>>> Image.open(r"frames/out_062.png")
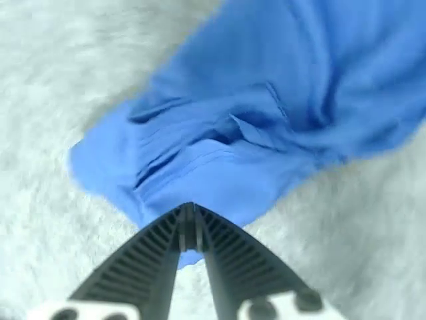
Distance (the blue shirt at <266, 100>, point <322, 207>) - 9 centimeters
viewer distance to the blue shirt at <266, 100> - 20 centimeters
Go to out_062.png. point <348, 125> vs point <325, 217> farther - point <325, 217>
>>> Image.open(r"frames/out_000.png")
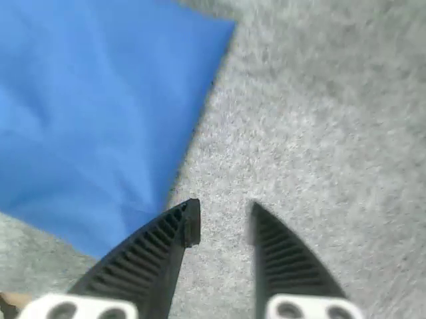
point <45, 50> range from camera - 17 centimeters
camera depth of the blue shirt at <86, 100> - 18 centimeters
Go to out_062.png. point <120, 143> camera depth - 20 centimeters
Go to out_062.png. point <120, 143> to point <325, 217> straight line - 16 centimeters
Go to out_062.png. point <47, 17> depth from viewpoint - 21 centimeters
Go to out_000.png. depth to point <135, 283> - 8 centimeters
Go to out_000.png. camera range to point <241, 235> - 22 centimeters
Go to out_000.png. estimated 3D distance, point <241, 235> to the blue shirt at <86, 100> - 14 centimeters
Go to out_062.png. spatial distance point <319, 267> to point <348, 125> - 12 centimeters
